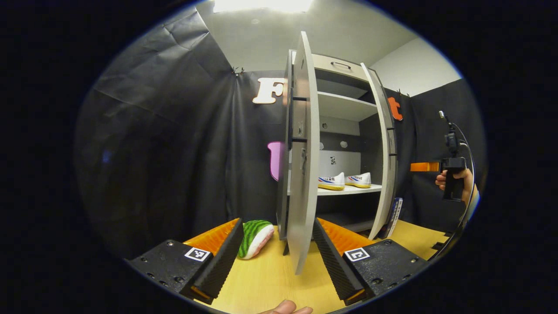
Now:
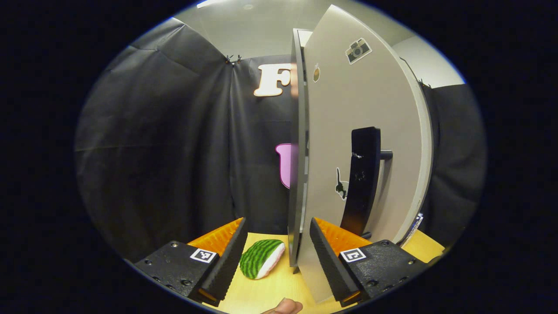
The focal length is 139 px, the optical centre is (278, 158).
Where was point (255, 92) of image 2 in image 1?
[254, 100]
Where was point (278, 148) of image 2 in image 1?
[269, 145]
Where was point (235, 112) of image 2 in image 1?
[236, 115]
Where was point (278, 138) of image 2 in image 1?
[270, 138]
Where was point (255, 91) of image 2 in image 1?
[253, 99]
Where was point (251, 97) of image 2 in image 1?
[250, 103]
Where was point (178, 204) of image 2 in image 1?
[181, 177]
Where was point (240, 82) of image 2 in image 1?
[241, 90]
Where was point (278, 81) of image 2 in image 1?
[273, 92]
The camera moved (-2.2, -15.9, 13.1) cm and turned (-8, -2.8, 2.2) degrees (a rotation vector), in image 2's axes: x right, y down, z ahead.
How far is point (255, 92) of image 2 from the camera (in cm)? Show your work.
In image 1: (254, 100)
Lens distortion: too large to triangulate
Depth ≈ 73.3 cm
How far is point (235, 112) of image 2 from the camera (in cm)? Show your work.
In image 1: (236, 115)
Lens distortion: too large to triangulate
Depth ≈ 76.9 cm
